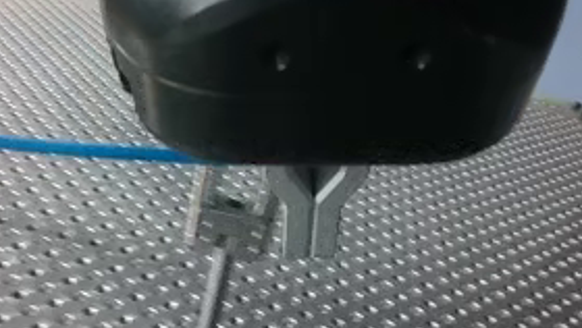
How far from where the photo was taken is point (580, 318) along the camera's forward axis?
1.461ft

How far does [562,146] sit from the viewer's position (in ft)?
2.357

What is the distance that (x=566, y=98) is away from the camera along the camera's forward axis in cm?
88.7

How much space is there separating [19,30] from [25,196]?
0.325m

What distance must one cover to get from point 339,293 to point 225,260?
0.171 meters

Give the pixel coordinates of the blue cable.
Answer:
(1, 138)

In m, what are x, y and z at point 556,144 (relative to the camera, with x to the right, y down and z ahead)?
(0.294, -0.021, 0.722)

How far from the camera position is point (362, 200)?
517mm

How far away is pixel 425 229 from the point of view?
1.629 ft

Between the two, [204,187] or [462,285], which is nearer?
[204,187]

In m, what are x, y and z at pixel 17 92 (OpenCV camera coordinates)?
(-0.240, -0.063, 0.551)

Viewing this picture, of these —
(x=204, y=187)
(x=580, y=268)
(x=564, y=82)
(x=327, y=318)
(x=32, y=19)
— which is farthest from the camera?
(x=564, y=82)

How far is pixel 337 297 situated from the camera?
400 mm

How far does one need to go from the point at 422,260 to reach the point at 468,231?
7.1 centimetres

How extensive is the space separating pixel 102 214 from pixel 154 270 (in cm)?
6.7

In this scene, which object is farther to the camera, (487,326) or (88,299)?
(487,326)

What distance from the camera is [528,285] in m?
0.461

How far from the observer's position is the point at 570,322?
433 mm
